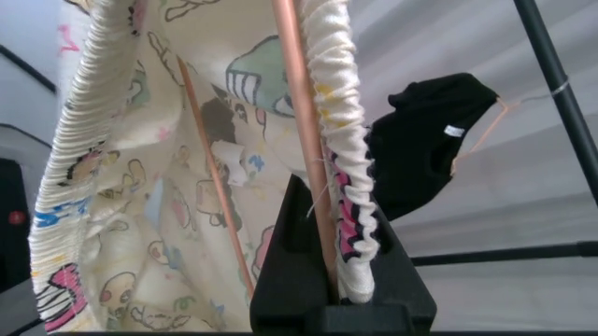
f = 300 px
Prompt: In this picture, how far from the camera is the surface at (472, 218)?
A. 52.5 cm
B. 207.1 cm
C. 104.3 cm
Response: C. 104.3 cm

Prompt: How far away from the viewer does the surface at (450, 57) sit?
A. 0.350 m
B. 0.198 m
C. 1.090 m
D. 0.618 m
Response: C. 1.090 m

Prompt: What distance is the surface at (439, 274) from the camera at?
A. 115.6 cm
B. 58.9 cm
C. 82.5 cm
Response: A. 115.6 cm

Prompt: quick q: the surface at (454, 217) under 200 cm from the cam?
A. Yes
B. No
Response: A. Yes

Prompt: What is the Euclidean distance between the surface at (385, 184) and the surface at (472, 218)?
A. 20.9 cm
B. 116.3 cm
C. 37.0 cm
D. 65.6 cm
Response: D. 65.6 cm

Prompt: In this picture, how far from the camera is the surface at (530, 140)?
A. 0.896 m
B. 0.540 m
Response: A. 0.896 m

